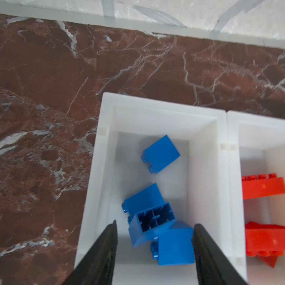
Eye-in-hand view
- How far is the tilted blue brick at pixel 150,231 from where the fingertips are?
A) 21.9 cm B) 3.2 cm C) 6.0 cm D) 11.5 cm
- C
